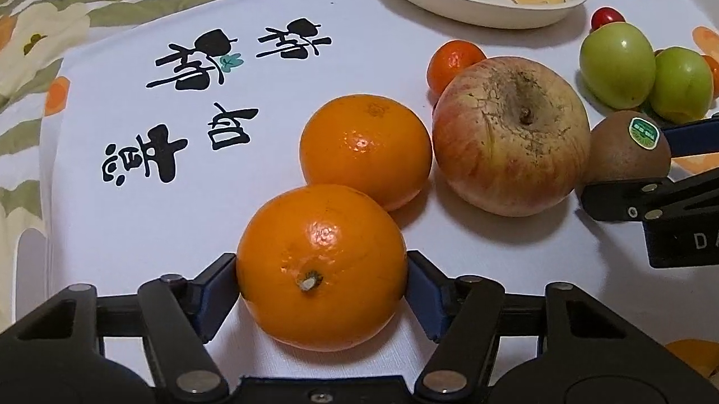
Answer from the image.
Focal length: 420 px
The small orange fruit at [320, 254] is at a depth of 12 centimetres.
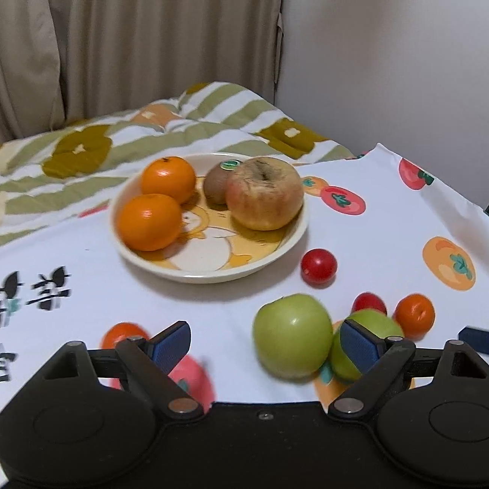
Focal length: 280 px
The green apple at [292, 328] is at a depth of 16 centimetres.
